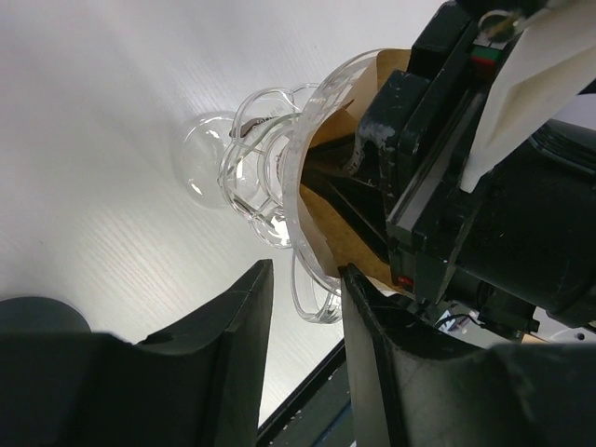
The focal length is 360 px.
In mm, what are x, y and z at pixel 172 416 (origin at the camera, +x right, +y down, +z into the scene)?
(-18, 27, 50)

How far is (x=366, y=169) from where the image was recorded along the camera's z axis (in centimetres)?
11.5

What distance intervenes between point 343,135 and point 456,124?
0.052 m

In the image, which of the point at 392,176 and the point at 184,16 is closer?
the point at 392,176

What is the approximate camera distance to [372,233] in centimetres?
15.5

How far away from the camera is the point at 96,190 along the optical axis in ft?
0.909

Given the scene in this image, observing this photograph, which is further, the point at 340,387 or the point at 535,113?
the point at 340,387

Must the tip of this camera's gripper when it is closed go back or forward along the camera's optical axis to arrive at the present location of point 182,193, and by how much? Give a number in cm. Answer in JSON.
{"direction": "forward", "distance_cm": 16.3}

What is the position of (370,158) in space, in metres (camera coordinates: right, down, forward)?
(0.020, -0.019, 0.108)

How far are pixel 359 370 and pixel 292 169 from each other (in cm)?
7.1

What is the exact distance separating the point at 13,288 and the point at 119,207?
0.302 feet

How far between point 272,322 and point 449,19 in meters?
0.342

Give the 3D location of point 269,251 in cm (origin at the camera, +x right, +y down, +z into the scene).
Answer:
(-3.4, 2.8, 37.1)

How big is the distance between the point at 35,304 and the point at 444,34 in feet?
1.009

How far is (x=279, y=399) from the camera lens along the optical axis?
418mm

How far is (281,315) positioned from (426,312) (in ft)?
0.750

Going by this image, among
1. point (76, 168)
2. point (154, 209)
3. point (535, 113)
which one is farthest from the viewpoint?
point (154, 209)

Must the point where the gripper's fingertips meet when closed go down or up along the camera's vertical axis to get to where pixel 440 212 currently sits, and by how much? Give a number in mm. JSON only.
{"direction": "up", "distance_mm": 22}

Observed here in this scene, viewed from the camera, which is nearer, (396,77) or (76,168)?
(396,77)

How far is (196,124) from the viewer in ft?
1.007

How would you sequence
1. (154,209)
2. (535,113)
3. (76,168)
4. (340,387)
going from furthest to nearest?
(340,387) > (154,209) > (76,168) > (535,113)

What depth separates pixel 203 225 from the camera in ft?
1.077

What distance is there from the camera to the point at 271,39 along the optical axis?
32.7 centimetres

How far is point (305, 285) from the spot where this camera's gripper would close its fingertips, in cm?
25.6

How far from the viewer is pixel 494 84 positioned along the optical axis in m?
0.085

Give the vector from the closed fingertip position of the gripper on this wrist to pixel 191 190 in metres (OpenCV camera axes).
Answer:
(-0.098, -0.048, 0.167)

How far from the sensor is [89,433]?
32 mm
